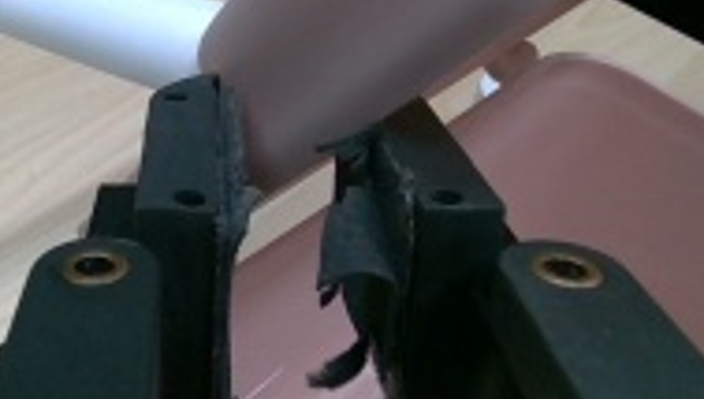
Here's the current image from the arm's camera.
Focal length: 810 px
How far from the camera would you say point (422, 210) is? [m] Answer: That's 0.081 metres.
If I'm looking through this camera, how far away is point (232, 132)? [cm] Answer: Approximately 9.9 centimetres.
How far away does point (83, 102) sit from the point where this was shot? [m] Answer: That's 0.405 metres.
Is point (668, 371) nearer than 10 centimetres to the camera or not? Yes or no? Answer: Yes.
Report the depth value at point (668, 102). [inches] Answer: Around 11.5 inches.
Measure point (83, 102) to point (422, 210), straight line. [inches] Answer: 14.2 inches
